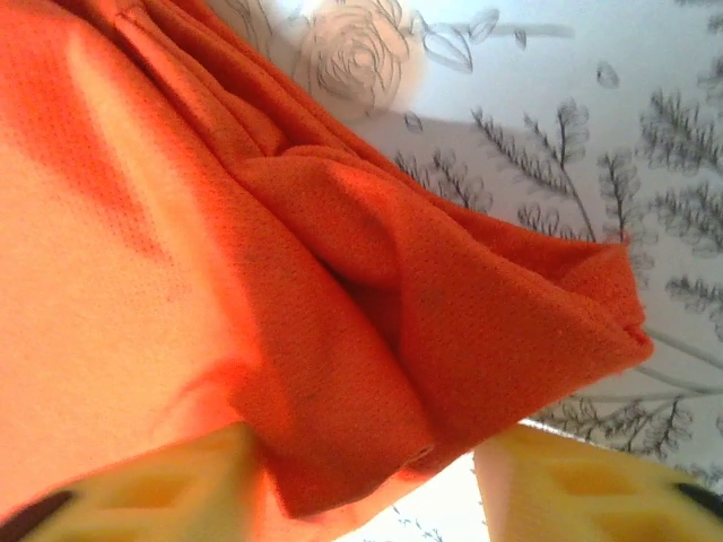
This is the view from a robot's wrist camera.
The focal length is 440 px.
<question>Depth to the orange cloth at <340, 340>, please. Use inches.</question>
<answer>About 3.2 inches</answer>
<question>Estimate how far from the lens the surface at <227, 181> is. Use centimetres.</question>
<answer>About 8.0 centimetres</answer>
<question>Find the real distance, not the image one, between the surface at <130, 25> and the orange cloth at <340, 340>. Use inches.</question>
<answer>About 2.9 inches</answer>
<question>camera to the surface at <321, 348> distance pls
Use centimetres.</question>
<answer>About 8.1 centimetres</answer>
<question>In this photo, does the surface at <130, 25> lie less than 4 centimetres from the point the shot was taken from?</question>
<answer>Nope</answer>
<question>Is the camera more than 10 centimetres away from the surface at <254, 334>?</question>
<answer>Nope</answer>
